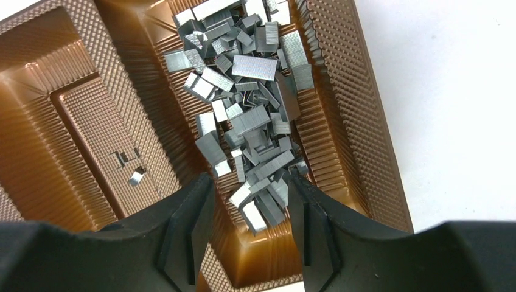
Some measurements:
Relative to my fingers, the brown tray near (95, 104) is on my left.
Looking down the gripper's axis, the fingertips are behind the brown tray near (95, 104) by 6.3 centimetres.
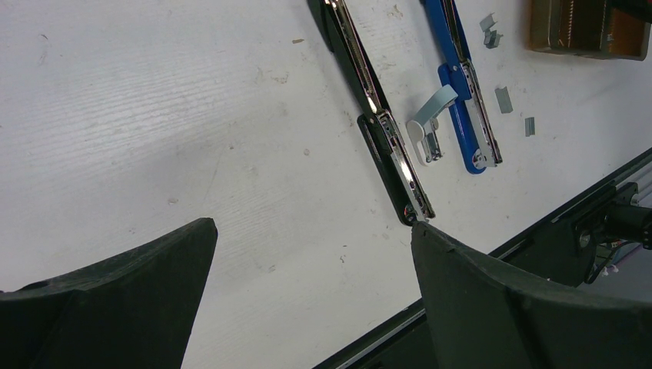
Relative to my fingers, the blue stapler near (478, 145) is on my right.
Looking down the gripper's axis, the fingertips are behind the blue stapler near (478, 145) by 23.6 centimetres.
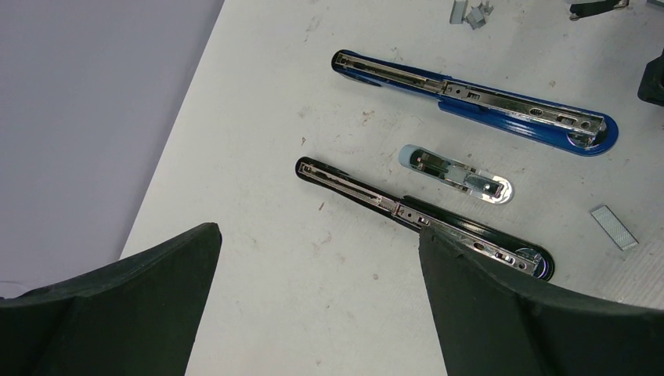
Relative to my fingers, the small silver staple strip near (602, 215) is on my right.
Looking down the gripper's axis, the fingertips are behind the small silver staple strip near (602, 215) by 8.2 centimetres.
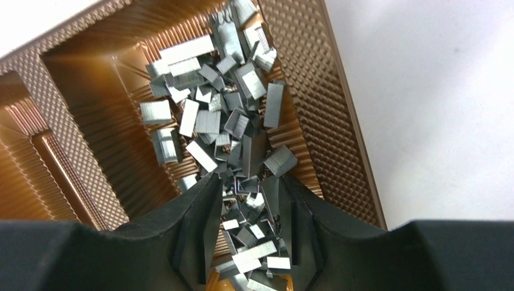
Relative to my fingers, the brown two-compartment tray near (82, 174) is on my left.
